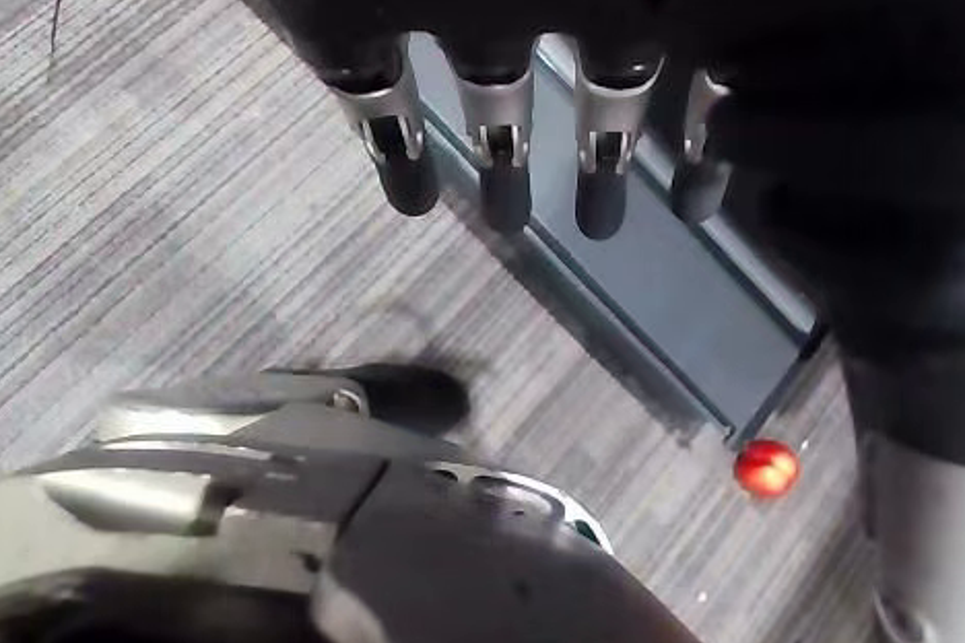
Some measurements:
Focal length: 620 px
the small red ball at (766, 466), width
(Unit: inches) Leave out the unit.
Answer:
2.0
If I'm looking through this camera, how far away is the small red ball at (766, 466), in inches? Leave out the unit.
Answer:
19.8
